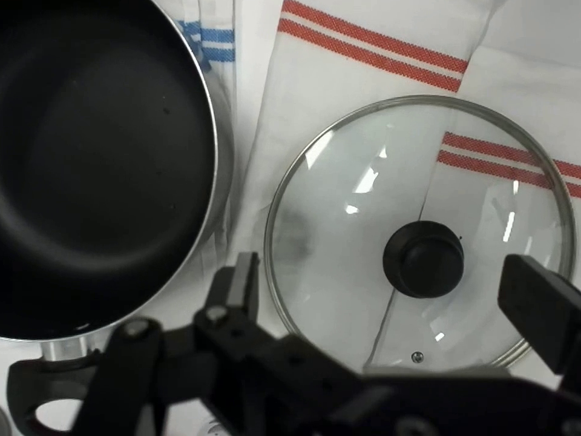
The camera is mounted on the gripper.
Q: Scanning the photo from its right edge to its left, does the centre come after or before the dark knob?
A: after
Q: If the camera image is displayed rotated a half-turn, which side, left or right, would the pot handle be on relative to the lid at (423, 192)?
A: right
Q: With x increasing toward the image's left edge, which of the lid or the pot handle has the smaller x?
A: the lid
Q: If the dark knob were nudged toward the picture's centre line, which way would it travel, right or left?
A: left
